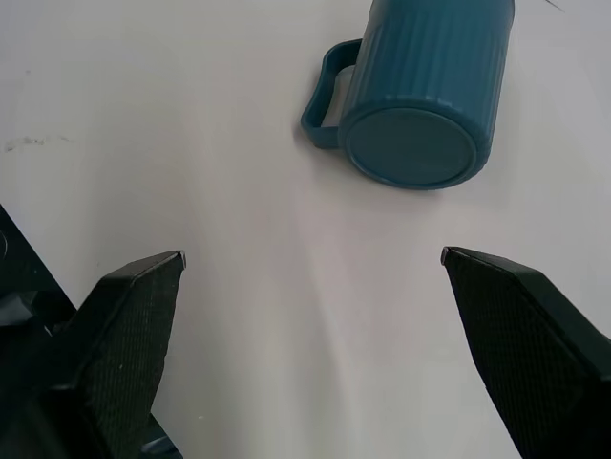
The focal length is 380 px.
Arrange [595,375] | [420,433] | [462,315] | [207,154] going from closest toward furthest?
[595,375] < [462,315] < [420,433] < [207,154]

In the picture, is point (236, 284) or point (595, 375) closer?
point (595, 375)

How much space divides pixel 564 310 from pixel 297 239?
0.154 metres

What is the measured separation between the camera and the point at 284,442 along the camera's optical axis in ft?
0.564

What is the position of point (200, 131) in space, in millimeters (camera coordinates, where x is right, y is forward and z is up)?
(-63, 236, 61)

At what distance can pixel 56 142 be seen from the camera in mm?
235

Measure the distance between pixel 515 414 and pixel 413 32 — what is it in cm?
16.5

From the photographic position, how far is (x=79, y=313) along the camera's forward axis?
2.47 inches

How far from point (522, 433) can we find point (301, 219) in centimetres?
15.8

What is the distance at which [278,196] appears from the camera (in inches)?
8.64

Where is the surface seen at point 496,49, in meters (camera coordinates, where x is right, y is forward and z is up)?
(0.098, 0.185, 0.089)

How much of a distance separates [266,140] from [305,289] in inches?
3.77

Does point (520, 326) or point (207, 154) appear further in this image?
point (207, 154)

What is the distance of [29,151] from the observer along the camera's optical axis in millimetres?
232

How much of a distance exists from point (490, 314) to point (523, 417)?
2.0cm

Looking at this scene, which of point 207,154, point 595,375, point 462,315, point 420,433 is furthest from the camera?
point 207,154

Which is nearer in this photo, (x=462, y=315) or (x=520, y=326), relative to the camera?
(x=520, y=326)

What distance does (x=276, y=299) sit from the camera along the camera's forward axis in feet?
0.649

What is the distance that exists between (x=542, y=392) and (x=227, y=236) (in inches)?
6.70

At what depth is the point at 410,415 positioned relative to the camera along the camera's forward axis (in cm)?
17.4

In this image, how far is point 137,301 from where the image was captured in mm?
71

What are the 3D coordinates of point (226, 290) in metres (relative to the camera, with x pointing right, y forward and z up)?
(-0.039, 0.199, -0.032)

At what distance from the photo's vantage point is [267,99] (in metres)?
0.245
